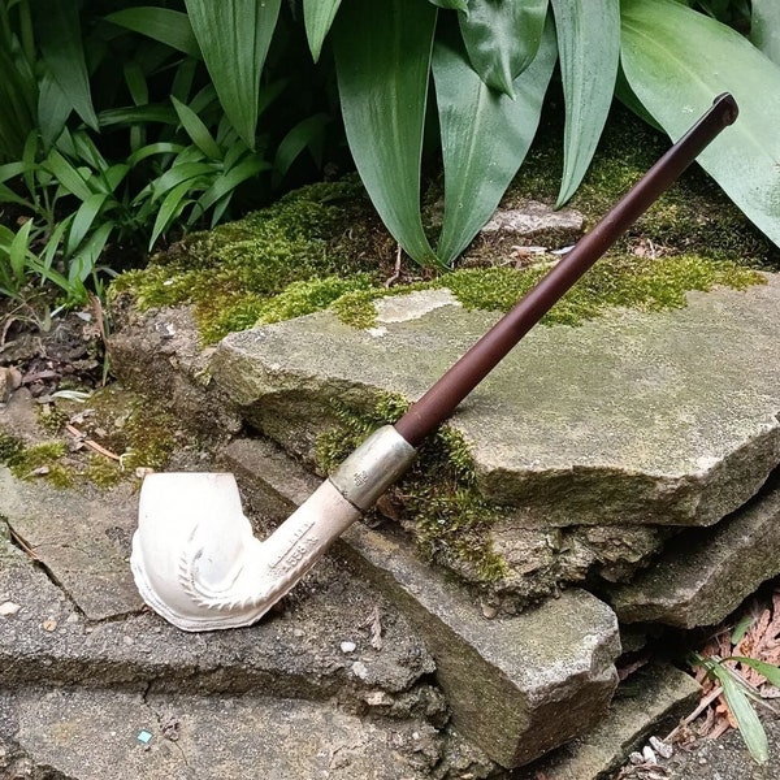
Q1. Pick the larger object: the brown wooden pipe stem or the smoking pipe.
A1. the smoking pipe

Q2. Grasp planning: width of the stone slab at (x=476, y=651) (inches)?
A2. 1.6 inches

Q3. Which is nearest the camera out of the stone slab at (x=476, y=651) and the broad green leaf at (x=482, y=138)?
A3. the stone slab

